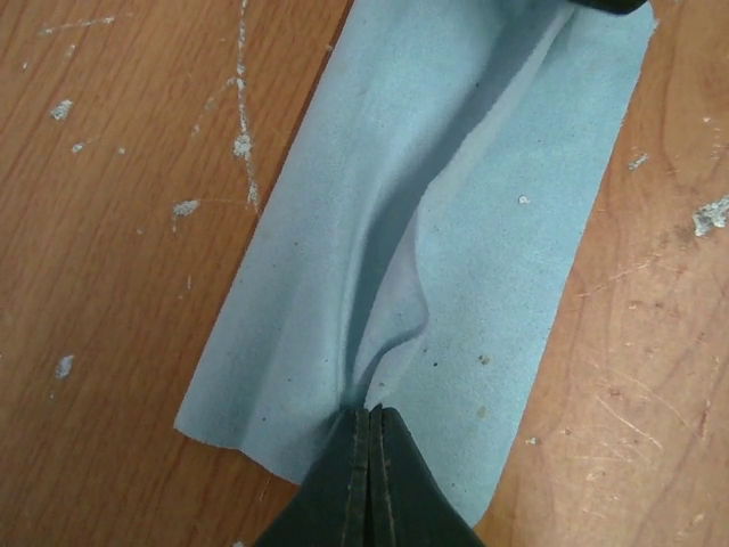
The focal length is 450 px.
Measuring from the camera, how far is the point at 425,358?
9.8cm

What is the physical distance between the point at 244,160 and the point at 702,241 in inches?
4.25

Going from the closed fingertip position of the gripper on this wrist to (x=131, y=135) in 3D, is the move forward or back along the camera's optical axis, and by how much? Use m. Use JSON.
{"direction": "forward", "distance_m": 0.020}

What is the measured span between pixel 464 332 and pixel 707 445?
0.06 m

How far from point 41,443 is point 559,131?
0.469ft

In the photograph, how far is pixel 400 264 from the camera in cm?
10.1

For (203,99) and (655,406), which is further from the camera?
(203,99)

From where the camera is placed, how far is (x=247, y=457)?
0.10m

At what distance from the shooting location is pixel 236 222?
109 millimetres

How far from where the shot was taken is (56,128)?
11.8cm

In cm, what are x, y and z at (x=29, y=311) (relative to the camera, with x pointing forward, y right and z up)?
(11.1, -8.3, -0.9)

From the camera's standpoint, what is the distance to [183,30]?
118 mm

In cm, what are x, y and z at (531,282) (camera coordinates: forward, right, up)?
(9.9, 3.8, -0.2)

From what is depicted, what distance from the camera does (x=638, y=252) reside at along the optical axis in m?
0.10

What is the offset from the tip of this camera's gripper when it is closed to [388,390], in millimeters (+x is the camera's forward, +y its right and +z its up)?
(2, 5, 10)

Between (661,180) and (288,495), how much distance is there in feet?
0.36

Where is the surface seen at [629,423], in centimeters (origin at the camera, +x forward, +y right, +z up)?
(9.4, 5.7, -3.2)

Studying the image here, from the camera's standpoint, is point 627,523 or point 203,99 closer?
point 627,523

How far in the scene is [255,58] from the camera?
11.5 centimetres

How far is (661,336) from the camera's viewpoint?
0.10 metres

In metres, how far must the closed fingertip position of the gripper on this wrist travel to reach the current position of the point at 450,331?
0.03

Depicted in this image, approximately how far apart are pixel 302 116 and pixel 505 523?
10.4 centimetres

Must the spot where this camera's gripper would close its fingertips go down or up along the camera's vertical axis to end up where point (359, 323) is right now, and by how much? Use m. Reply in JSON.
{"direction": "up", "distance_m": 0.024}

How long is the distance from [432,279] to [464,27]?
6.4 centimetres
